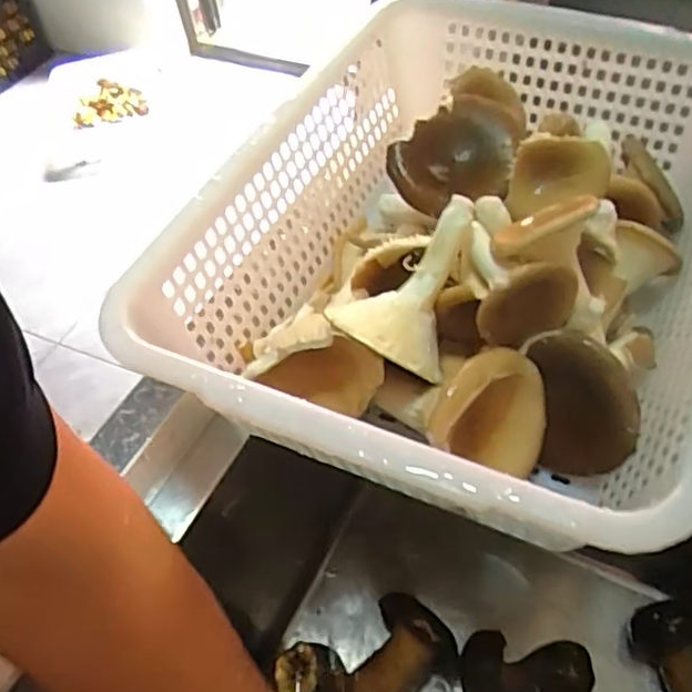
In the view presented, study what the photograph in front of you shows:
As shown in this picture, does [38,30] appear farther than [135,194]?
Yes

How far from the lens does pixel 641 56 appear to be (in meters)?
0.479

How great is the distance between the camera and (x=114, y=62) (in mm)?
2192

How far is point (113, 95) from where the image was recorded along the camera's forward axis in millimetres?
2183

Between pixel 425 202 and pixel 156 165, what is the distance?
75.09 inches

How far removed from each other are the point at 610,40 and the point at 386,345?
296 millimetres

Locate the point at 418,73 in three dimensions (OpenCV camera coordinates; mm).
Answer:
(61, -227, 582)

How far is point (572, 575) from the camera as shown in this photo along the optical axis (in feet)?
1.964

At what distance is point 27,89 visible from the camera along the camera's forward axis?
2.263 m

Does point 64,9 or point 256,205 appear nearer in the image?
point 256,205

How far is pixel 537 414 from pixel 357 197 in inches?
9.94

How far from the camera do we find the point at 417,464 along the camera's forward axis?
0.939ft

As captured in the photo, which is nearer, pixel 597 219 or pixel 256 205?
pixel 597 219

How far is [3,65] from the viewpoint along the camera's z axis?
2.347m

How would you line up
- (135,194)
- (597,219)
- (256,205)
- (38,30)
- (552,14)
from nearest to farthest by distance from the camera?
(597,219), (256,205), (552,14), (135,194), (38,30)

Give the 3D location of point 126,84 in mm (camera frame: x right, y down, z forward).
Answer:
(-673, -804, 2203)

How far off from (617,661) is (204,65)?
7.734ft

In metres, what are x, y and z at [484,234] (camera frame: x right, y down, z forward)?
(0.084, -0.067, 0.415)

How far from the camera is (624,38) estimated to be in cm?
48.0

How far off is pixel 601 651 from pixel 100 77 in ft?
7.096

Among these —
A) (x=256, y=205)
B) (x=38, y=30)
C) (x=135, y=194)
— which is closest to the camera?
(x=256, y=205)

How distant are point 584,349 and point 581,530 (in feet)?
0.373

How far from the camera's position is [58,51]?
2345 millimetres
